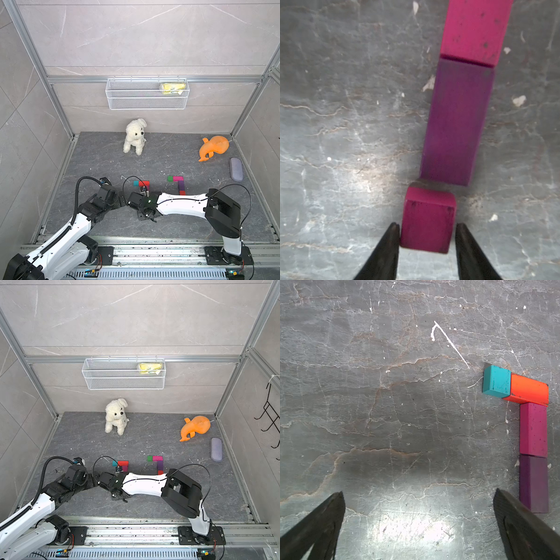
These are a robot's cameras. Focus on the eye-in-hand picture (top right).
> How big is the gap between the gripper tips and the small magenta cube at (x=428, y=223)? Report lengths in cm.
Looks like 1.0 cm.
